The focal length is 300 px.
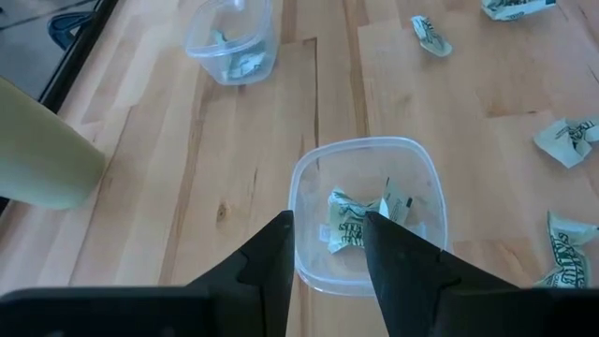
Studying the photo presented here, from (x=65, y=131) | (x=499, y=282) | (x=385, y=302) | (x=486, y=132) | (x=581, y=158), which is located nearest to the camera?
(x=499, y=282)

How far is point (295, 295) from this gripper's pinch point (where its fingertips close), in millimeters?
118

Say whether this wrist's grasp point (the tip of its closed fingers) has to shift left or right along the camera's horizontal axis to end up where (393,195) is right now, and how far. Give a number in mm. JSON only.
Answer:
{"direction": "right", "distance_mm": 50}

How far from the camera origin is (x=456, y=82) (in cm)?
25.4

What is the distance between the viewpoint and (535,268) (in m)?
0.175

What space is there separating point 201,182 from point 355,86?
168mm

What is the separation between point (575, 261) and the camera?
16.4cm

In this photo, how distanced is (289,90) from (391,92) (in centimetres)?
9.9

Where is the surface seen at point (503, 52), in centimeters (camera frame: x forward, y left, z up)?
(25.5, -17.1, 10.1)

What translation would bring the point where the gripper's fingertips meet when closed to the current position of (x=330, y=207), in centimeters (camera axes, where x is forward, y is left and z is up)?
(10.4, -1.0, -0.6)

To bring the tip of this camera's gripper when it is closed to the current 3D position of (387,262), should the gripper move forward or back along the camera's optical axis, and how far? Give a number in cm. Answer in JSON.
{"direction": "back", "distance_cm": 2.7}

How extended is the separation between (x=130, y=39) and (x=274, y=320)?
510 mm

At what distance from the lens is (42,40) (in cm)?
51.4

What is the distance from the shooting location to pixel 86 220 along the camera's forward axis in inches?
11.63

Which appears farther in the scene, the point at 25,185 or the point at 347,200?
the point at 25,185

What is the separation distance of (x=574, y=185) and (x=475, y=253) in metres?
0.077

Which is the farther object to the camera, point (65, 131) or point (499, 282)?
point (65, 131)

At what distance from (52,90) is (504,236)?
54.2cm

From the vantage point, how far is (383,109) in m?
0.261

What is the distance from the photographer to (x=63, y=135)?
28.5 cm

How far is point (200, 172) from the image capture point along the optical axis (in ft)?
0.931

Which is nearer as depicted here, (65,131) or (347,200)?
(347,200)

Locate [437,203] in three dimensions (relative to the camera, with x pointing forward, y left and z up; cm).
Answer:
(20.9, -9.4, -2.2)

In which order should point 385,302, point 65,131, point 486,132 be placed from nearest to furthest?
point 385,302, point 486,132, point 65,131

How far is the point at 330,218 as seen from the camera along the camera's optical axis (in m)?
0.211

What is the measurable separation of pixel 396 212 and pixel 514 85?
14.6cm

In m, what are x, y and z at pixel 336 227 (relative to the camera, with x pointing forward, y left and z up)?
(0.207, -0.023, -0.038)
